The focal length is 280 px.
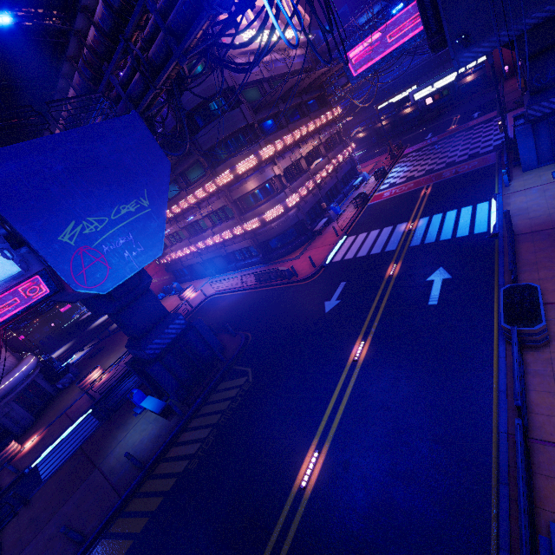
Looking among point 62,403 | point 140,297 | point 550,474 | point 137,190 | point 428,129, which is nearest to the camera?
point 550,474

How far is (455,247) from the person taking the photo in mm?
14938

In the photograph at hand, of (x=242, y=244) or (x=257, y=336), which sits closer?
(x=257, y=336)

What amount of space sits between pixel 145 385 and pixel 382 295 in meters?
17.1

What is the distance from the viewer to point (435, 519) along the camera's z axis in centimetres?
658

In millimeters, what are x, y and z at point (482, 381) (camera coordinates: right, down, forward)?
(6363, 3215, 8609)

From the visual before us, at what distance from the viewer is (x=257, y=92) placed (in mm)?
26031

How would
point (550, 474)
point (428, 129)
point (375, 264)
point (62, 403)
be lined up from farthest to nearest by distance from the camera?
1. point (428, 129)
2. point (62, 403)
3. point (375, 264)
4. point (550, 474)

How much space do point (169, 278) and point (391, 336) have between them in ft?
119

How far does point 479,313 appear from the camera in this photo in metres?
10.7

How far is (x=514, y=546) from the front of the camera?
5.52 m

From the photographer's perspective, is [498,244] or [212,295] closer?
[498,244]

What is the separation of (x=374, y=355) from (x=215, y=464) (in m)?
7.82

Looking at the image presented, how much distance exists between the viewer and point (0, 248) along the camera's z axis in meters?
9.38

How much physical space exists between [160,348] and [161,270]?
2753 cm

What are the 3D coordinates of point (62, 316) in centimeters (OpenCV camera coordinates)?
(-5723, 1029, 7400)

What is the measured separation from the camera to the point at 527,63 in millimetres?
6840

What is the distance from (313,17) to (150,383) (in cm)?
7760

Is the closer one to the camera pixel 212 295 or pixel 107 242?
pixel 107 242

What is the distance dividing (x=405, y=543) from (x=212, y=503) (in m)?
6.46

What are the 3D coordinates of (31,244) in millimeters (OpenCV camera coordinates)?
(-8936, -1213, 10086)

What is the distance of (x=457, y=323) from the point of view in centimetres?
1086

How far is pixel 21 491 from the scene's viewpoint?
1678 cm
